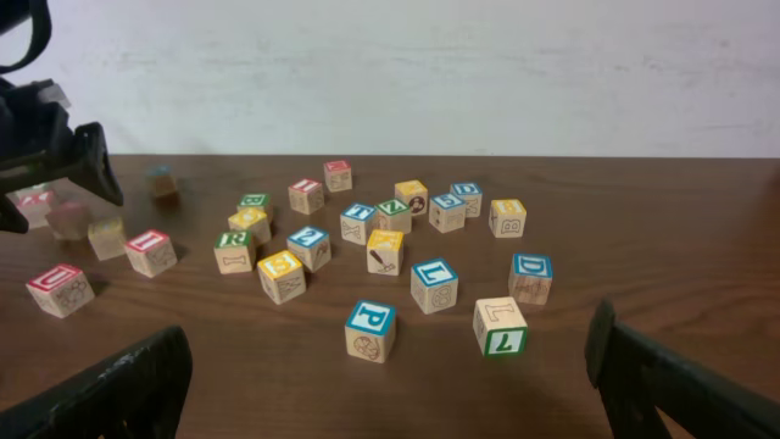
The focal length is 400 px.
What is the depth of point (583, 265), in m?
0.389
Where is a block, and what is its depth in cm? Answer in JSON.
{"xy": [369, 328], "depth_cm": 28.1}
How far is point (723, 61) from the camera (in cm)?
53.8
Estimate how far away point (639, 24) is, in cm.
51.9
